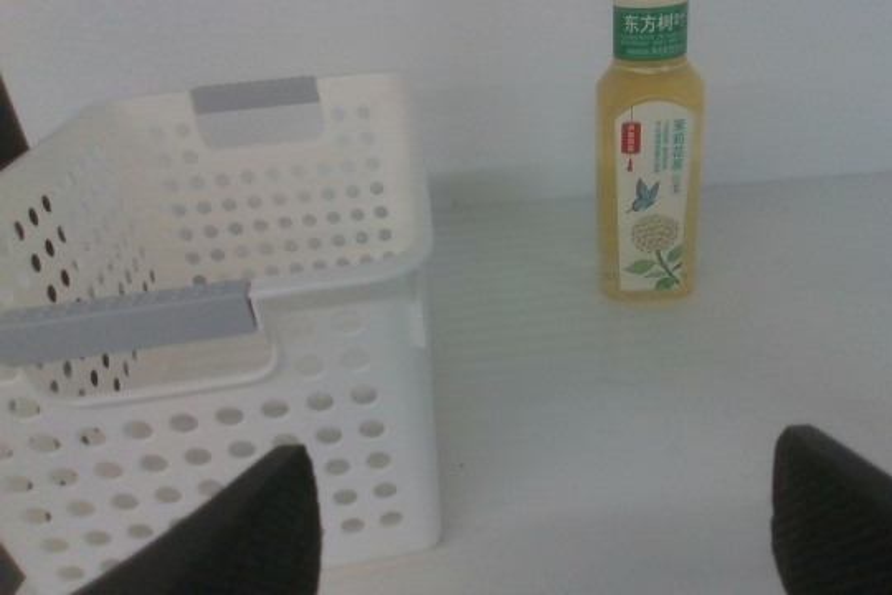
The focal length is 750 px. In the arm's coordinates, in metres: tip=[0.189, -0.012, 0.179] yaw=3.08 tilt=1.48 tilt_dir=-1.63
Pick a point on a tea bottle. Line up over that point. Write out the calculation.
Tea bottle: pixel (650, 157)
Spot straight below the gripper: below the image
Gap right in the image ≈ 0.065 m
Gap up in the image ≈ 0.317 m
Image right, in the arm's axes = (cos(yaw), sin(yaw)) = (cos(3.08), sin(3.08)) = (-0.998, 0.062)
Image up, in the arm's axes = (-sin(yaw), cos(yaw)) = (-0.062, -0.998)
Move = gap right × image right + gap up × image up = 0.065 × (-0.998, 0.062) + 0.317 × (-0.062, -0.998) = (-0.085, -0.312) m
New position = tip + move = (0.189, -0.012) + (-0.085, -0.312) = (0.104, -0.324) m
Distance to move = √((-0.085)² + (-0.312)²) = 0.323 m
Lined up before moving (within 0.02 m)? 0.323 ≥ 0.02, so no
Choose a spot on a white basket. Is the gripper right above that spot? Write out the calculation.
White basket: pixel (217, 331)
Spot straight below the gripper: below the image
Gap right in the image ≈ -0.094 m
Gap up in the image ≈ 0.097 m
Image right, in the arm's axes = (cos(yaw), sin(yaw)) = (cos(3.08), sin(3.08)) = (-0.998, 0.062)
Image up, in the arm's axes = (-sin(yaw), cos(yaw)) = (-0.062, -0.998)
Move = gap right × image right + gap up × image up = -0.094 × (-0.998, 0.062) + 0.097 × (-0.062, -0.998) = (0.088, -0.103) m
New position = tip + move = (0.189, -0.012) + (0.088, -0.103) = (0.277, -0.115) m
Distance to move = √(0.088² + (-0.103)²) = 0.135 m
Lined up (within 0.02 m)? 0.135 ≥ 0.02, so no
